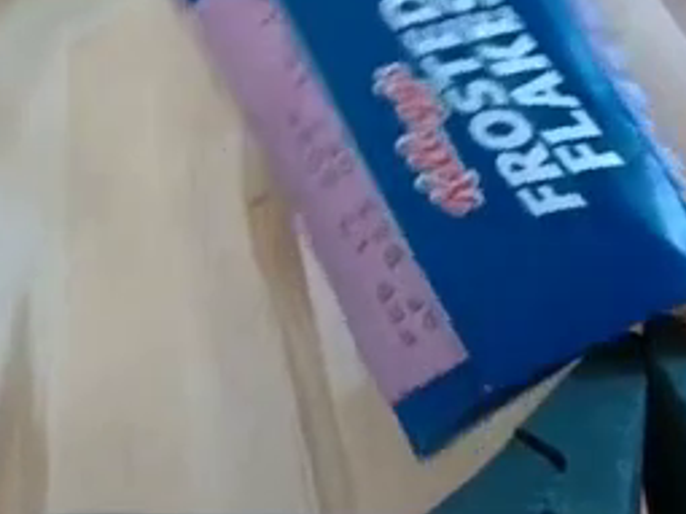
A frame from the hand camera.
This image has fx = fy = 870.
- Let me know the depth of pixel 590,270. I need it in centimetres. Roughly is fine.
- 10cm
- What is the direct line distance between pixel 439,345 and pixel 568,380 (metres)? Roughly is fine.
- 0.02m
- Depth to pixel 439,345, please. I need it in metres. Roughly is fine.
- 0.10m
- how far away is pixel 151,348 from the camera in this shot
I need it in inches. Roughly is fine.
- 11in
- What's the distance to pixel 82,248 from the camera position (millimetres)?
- 336mm
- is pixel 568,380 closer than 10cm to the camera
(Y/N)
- Y
